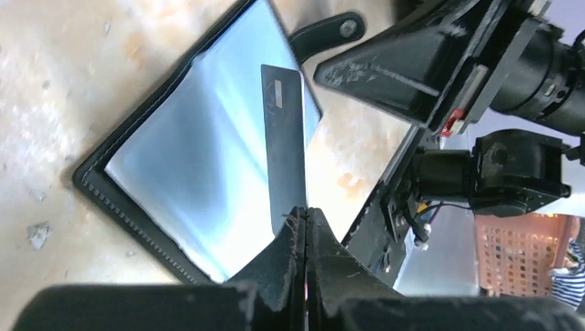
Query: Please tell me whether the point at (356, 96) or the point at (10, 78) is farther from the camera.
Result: the point at (356, 96)
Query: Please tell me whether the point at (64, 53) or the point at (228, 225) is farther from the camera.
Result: the point at (228, 225)
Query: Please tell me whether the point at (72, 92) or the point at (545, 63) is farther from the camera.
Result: the point at (545, 63)
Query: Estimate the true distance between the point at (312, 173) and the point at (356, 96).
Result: 2.8 in
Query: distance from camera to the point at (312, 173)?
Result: 11.7 in
